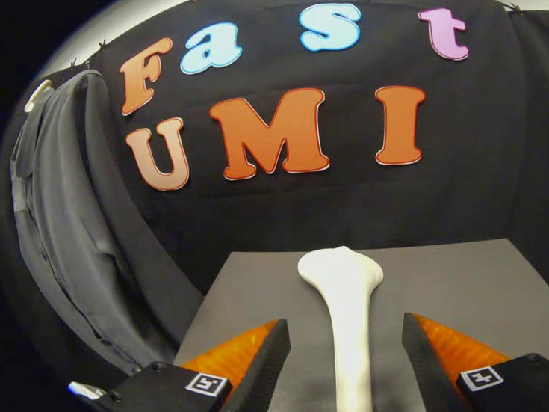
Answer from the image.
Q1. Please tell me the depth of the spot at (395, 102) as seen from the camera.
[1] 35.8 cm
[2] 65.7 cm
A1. 2

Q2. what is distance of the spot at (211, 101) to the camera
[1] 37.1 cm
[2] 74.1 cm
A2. 2

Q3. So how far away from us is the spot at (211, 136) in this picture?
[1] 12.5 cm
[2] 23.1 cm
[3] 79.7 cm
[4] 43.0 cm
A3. 3

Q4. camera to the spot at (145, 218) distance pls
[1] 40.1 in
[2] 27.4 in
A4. 1

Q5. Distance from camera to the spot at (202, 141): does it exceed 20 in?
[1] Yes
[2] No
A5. 1

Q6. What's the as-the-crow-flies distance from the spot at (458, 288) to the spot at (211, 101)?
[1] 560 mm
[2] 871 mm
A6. 2

